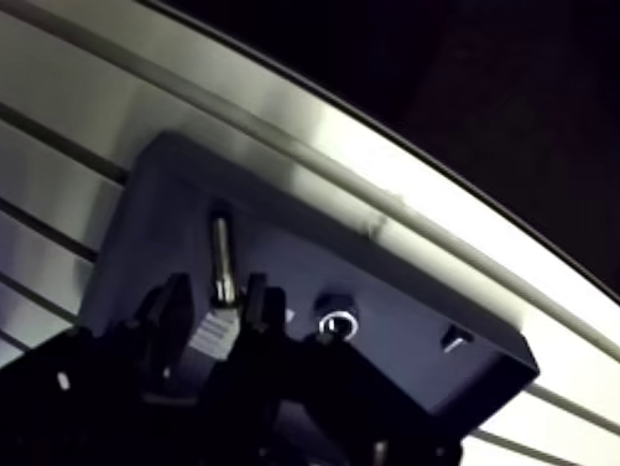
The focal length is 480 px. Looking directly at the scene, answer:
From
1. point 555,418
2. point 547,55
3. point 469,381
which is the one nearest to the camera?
point 469,381

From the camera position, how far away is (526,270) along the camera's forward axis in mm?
220

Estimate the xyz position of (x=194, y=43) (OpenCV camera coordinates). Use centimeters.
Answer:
(-4.6, -7.6, 17.5)

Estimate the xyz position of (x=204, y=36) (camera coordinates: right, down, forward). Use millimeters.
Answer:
(-41, -78, 174)

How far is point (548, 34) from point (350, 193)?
0.737 metres

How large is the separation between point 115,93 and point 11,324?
0.560 ft

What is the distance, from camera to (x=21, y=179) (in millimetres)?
204

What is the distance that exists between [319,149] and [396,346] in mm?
110

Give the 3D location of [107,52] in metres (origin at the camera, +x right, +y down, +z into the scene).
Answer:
(-0.087, -0.078, 0.180)

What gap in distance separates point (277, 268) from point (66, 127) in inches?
4.65

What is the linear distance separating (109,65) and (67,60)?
21 mm

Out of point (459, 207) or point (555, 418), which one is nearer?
point (459, 207)

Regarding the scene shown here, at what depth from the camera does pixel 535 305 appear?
0.772 ft

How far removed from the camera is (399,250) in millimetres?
216

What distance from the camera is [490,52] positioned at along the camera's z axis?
741 mm

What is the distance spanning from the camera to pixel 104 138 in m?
0.194

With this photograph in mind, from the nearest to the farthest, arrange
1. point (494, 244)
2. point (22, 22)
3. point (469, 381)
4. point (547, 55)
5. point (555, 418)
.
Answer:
1. point (22, 22)
2. point (494, 244)
3. point (469, 381)
4. point (555, 418)
5. point (547, 55)

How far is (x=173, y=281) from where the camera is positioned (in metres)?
0.165

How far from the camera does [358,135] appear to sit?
0.192 meters

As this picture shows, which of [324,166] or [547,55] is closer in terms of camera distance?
[324,166]

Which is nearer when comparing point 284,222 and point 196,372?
point 284,222

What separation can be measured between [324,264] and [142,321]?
9.9 cm

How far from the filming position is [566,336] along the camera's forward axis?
0.240m
